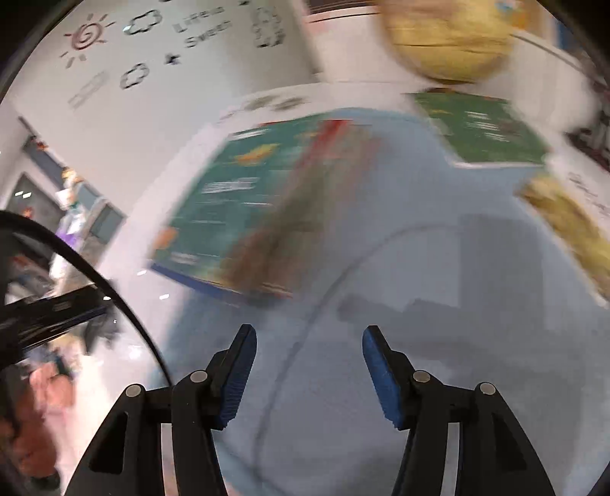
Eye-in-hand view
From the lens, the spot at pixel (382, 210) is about 0.21 metres away.
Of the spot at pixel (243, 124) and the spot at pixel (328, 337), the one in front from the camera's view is the spot at pixel (328, 337).
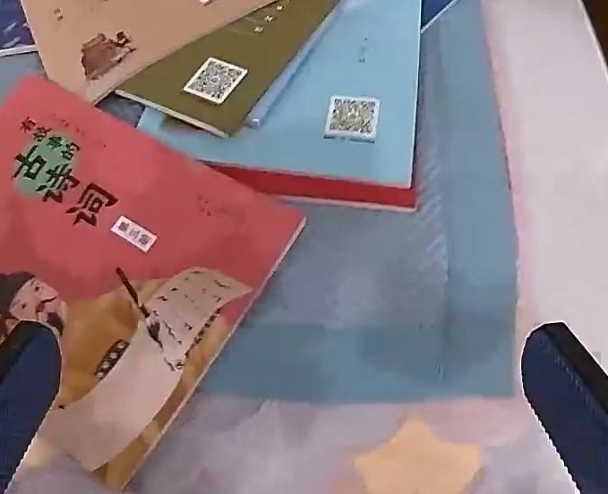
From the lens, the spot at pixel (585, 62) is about 0.26 metres away.
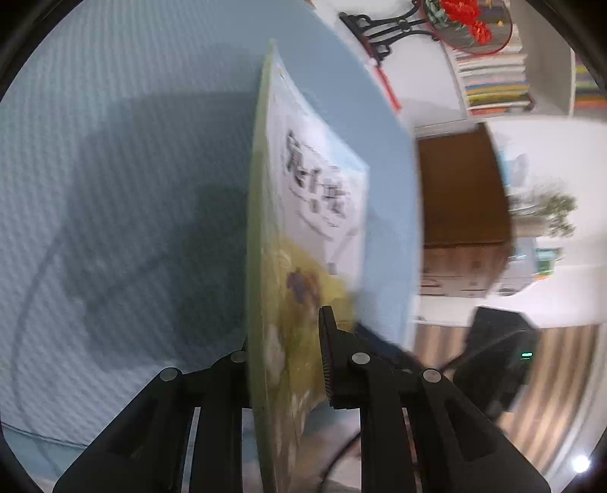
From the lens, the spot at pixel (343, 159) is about 0.20 metres away.
